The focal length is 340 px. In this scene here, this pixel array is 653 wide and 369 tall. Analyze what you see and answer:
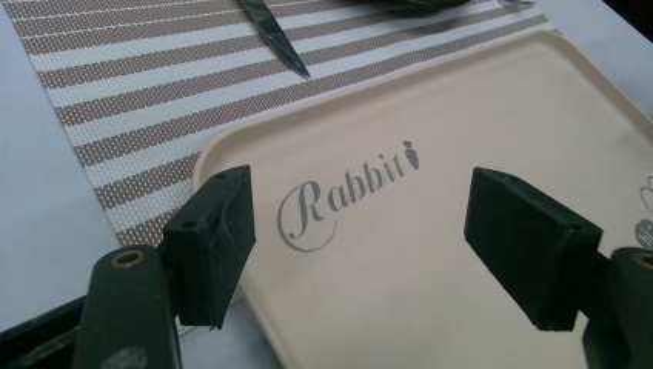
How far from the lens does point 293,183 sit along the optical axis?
168 millimetres

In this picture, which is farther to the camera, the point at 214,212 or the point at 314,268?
the point at 314,268

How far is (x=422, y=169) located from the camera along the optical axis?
0.201 m

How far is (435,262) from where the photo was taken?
6.81 inches

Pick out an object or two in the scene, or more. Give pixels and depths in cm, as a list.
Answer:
- tray (462,116): 23.6 cm

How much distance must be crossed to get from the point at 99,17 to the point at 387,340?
224 mm

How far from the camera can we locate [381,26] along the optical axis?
262 millimetres

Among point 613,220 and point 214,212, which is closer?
point 214,212

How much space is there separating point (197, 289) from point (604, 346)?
81 mm

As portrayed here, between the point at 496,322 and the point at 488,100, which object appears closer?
the point at 496,322

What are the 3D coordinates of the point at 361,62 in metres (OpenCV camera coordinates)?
(0.024, -0.086, 0.234)

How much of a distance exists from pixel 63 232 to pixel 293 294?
9.4 cm

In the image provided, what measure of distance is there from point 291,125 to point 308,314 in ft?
0.315

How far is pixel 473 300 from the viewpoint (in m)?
0.170

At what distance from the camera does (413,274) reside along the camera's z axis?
0.545ft

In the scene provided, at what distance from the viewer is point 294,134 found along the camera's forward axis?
0.182m

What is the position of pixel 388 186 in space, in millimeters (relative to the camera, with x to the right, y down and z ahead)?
(35, 1, 187)

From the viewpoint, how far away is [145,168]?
15.2cm
